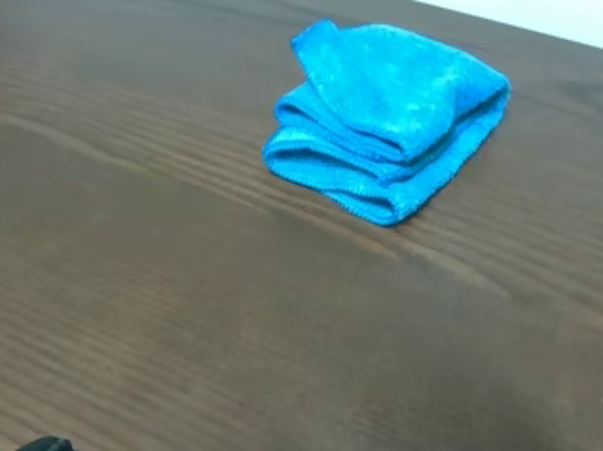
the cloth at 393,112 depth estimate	37.2 cm
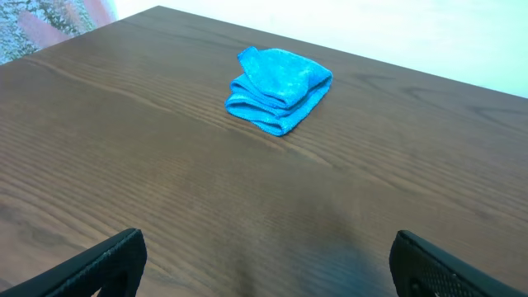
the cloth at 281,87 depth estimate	37.2 cm
